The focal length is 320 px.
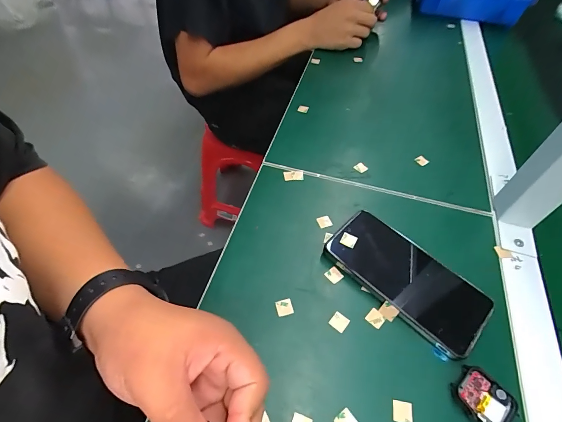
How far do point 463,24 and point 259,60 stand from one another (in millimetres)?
459

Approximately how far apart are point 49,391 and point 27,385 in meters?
0.02

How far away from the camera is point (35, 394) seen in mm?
207

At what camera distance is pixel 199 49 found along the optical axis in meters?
0.59

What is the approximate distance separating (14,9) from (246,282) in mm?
2633

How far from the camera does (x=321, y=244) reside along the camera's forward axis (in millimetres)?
366

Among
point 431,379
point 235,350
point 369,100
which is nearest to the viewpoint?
point 235,350

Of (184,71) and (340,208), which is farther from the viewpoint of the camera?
(184,71)

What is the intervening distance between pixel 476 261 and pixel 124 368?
36.6cm

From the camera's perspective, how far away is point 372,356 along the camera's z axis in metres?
0.29

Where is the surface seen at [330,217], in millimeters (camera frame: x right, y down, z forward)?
(60, 8, 389)

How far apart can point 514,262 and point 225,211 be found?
0.88 m

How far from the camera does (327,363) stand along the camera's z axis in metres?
0.29

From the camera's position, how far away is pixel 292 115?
0.52 m

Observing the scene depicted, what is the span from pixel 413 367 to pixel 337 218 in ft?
0.56

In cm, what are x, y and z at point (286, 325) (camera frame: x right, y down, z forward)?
(0.5, 10.9, 30.8)

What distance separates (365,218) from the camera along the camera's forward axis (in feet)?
1.22

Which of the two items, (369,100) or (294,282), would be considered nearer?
(294,282)

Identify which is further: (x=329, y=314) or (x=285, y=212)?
(x=285, y=212)

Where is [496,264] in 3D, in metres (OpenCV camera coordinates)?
(0.241, 0.060, 0.361)

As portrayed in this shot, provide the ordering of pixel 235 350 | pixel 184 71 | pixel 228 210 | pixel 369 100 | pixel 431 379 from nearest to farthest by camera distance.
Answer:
pixel 235 350 → pixel 431 379 → pixel 369 100 → pixel 184 71 → pixel 228 210

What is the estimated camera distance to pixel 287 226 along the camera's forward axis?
14.79 inches

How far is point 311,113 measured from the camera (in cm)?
53.6
